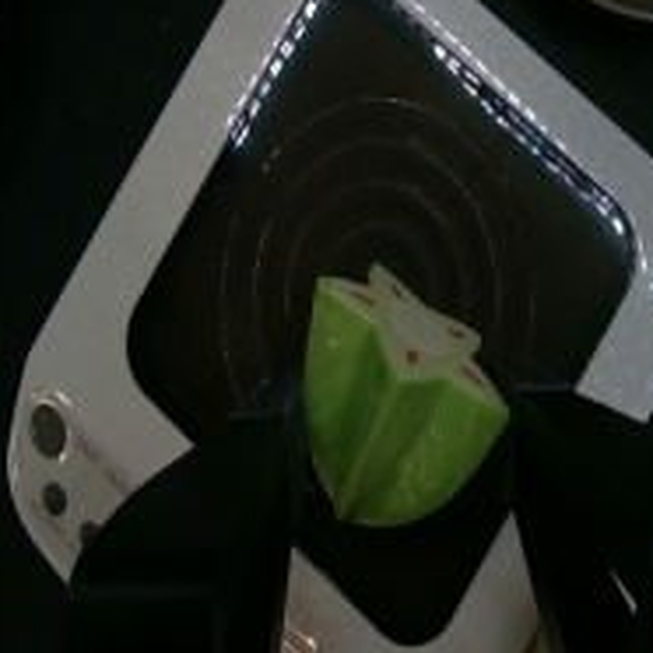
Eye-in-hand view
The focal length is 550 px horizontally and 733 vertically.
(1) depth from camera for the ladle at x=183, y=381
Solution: I don't see a ladle.
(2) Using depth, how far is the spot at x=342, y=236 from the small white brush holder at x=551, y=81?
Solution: There isn't a small white brush holder in this view.
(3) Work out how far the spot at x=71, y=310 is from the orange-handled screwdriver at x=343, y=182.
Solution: No orange-handled screwdriver in view, so I can't say.
(4) Give me the direct distance from the spot at x=131, y=398 to the spot at x=514, y=89.
Solution: 123 mm.
